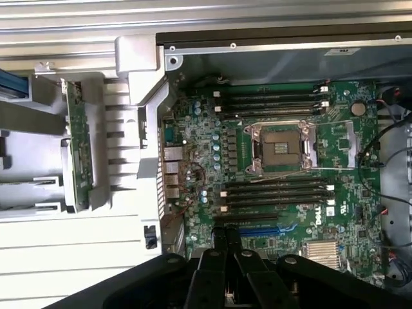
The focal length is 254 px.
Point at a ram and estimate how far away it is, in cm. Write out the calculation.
Pixel: (78, 147)
Opposite edges: (74, 82), (85, 209)
Apparent size = sqrt((85 - 74)^2 + (209 - 82)^2) = 127 px
True size ≈ 16.1 cm
Distance = focal length * true size / apparent size = 254 * 16.1 / 127 = 32.2 cm
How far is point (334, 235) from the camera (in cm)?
36.4
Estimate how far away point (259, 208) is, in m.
0.363
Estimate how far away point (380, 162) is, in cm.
36.2
